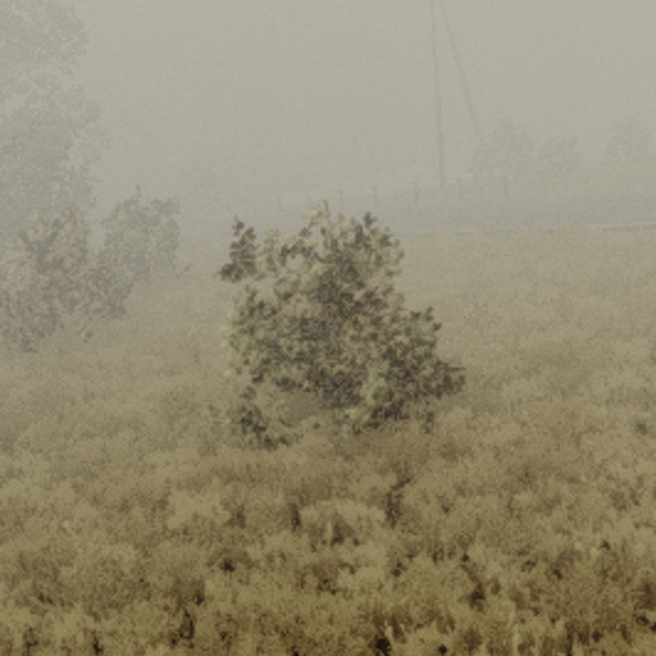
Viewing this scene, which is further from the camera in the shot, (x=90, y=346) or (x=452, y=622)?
(x=90, y=346)

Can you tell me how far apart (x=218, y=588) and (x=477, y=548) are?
2270 mm

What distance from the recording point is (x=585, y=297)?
14738 mm

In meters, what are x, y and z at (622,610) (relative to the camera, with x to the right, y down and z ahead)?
(2.12, 2.08, 5.87)

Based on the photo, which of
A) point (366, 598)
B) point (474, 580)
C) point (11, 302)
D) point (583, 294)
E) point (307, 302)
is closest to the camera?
point (366, 598)

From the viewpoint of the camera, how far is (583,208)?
2590 centimetres

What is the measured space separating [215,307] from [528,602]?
14719 mm

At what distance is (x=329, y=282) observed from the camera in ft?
31.3

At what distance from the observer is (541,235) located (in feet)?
71.5

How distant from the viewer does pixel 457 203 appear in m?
33.7

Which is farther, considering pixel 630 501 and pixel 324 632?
pixel 630 501

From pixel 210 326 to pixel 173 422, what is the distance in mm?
7071

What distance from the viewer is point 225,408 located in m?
11.6

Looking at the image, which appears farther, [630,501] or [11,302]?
[11,302]

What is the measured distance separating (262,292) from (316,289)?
35.6ft

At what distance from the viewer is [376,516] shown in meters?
7.57

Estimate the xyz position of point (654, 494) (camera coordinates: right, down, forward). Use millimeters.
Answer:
(3139, 1656, 7946)

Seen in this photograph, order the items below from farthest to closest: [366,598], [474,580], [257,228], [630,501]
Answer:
1. [257,228]
2. [630,501]
3. [474,580]
4. [366,598]

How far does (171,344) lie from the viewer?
15.5m

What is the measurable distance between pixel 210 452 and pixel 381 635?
434 centimetres

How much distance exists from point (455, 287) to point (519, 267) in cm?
155

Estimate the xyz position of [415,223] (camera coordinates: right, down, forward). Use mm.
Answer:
(3032, -3685, 29552)
